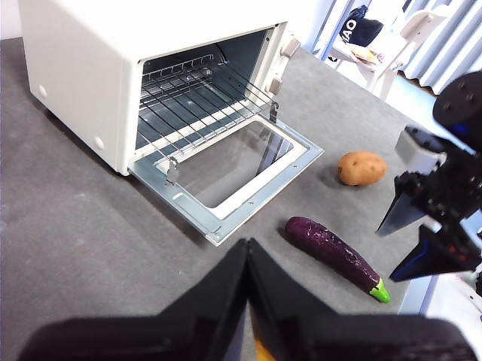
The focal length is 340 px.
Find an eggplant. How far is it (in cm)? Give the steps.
Location: (334, 253)
Endpoints: (287, 221), (384, 285)
Size in the image = sqrt((384 - 287)^2 + (285 - 221)^2) = 116 px
True size ≈ 15.7 cm
Depth = focal length * true size / size in the image = 340 * 15.7 / 116 = 46.0 cm
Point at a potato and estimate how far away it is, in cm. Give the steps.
Location: (361, 168)
Endpoints: (337, 168), (387, 168)
Size in the image = 387 - 337 = 50 px
True size ≈ 8.8 cm
Depth = focal length * true size / size in the image = 340 * 8.8 / 50 = 59.8 cm
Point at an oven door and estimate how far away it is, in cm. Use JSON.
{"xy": [233, 177], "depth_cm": 55.5}
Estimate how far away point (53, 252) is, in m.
0.387
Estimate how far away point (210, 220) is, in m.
0.421
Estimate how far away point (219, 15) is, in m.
0.441
